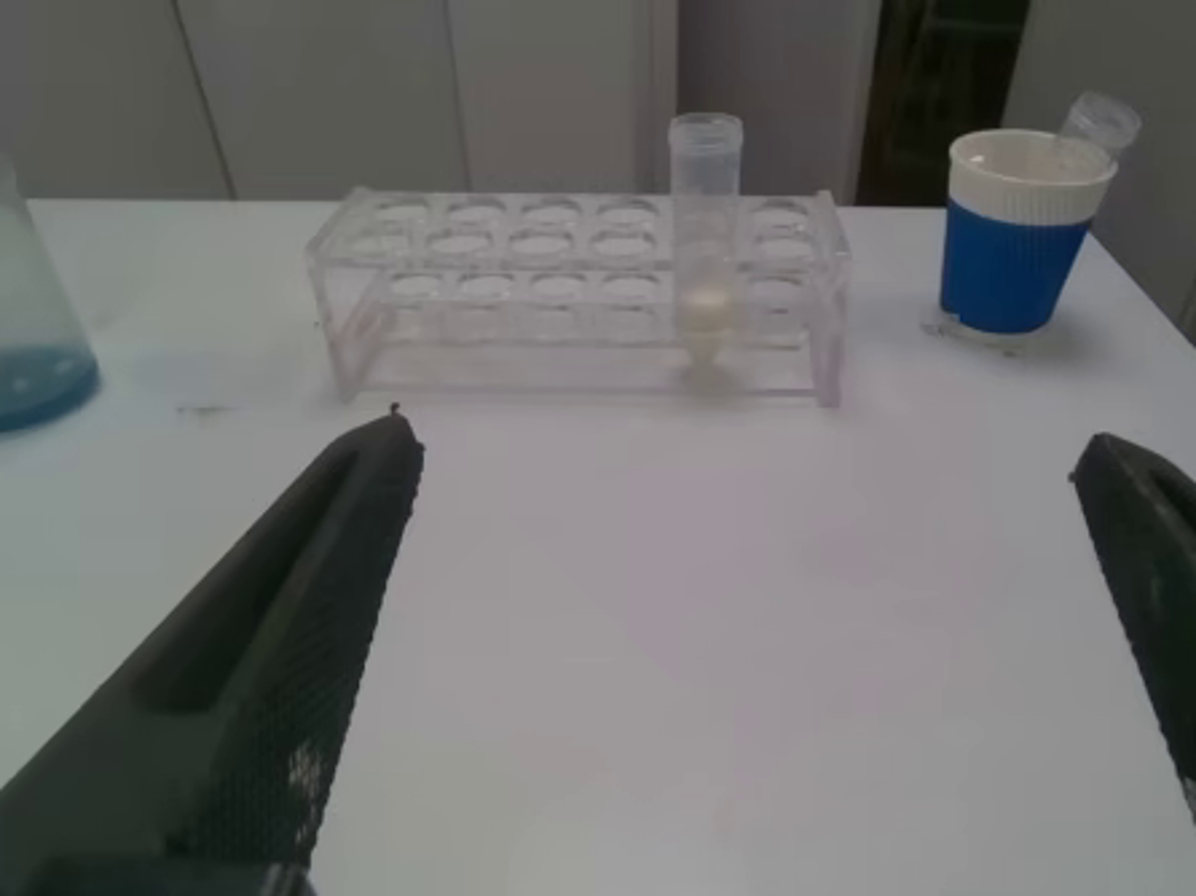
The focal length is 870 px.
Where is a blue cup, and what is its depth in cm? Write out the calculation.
Position in the image: (1031, 178)
Endpoints: (1020, 336), (1034, 132)
Size in the image = √((1034 - 1020)² + (336 - 132)²) = 204 px
Real size ≈ 10.4 cm
Depth = focal length × real size / size in the image = 870 × 10.4 / 204 = 44.4 cm
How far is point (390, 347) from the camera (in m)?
0.442
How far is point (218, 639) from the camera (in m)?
0.084
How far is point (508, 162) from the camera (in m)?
1.280
